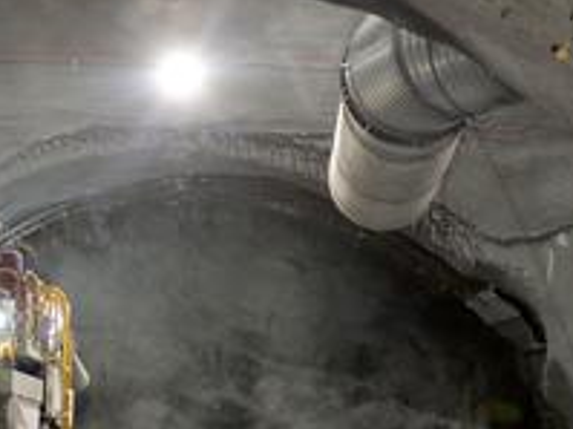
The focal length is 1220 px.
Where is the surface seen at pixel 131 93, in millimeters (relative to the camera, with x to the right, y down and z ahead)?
(-2023, -1583, 15993)

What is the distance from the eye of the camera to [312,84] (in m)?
16.0

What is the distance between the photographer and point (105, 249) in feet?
68.6

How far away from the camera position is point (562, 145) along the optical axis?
16.2 m

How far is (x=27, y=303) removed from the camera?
12.0 metres

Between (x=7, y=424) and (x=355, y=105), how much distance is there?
4.36 meters

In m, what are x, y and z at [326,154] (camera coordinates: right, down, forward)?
(0.49, -0.80, 16.77)

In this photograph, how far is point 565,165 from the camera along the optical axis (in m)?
16.4

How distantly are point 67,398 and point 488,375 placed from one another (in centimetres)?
939

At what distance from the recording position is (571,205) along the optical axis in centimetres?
1640

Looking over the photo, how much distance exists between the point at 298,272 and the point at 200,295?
1.69 m

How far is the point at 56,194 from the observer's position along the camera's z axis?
702 inches

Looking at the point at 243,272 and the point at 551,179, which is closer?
the point at 551,179

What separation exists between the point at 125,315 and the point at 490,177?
23.7ft

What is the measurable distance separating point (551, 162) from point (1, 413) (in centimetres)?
856

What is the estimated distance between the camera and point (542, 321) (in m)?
17.1

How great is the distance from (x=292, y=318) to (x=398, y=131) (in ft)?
42.6

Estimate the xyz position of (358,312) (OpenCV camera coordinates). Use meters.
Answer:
(1.14, 1.64, 21.01)

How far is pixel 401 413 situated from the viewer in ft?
67.4
